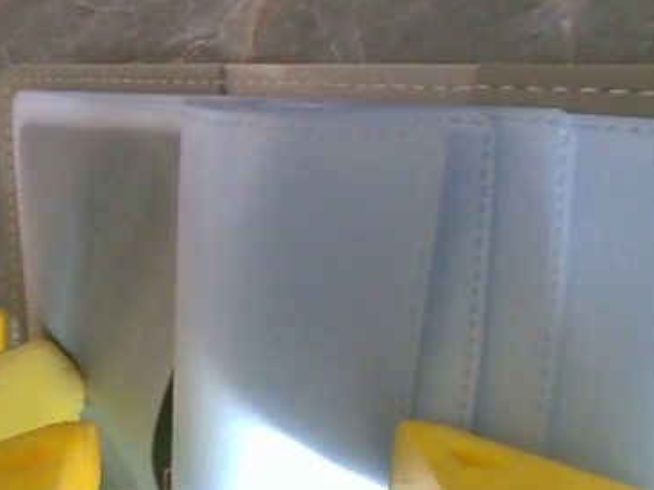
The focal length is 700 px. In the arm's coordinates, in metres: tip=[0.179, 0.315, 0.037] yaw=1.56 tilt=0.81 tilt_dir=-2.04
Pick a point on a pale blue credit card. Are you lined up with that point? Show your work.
Pale blue credit card: pixel (310, 306)
Spot straight below the gripper: (280, 437)
Offset right in the picture ≈ 0.005 m
Offset up in the picture ≈ 0.019 m
Picture right, in the arm's axes = (cos(yaw), sin(yaw)) = (cos(1.56), sin(1.56)) = (0.011, 1.000)
Picture up, in the arm's axes = (-sin(yaw), cos(yaw)) = (-1.000, 0.011)
Move = offset right × picture right + offset up × picture up = 0.005 × (0.011, 1.000) + 0.019 × (-1.000, 0.011) = (-0.019, 0.005) m
Goal = tip + move = (0.179, 0.315) + (-0.019, 0.005) = (0.160, 0.320) m
Length of the move = √((-0.019)² + 0.005²) = 0.01965 m
Lined up (within 0.02 m)? 0.01965 < 0.02, so yes
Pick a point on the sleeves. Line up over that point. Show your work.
Sleeves: pixel (631, 288)
Spot straight below the gripper: (280, 437)
Offset right in the picture ≈ 0.042 m
Offset up in the picture ≈ 0.027 m
Picture right, in the arm's axes = (cos(yaw), sin(yaw)) = (cos(1.56), sin(1.56)) = (0.011, 1.000)
Picture up, in the arm's axes = (-sin(yaw), cos(yaw)) = (-1.000, 0.011)
Move = offset right × picture right + offset up × picture up = 0.042 × (0.011, 1.000) + 0.027 × (-1.000, 0.011) = (-0.027, 0.042) m
Goal = tip + move = (0.179, 0.315) + (-0.027, 0.042) = (0.152, 0.357) m
Length of the move = √((-0.027)² + 0.042²) = 0.050 m
Lined up before the move (within 0.02 m)? 0.050 ≥ 0.02, so no
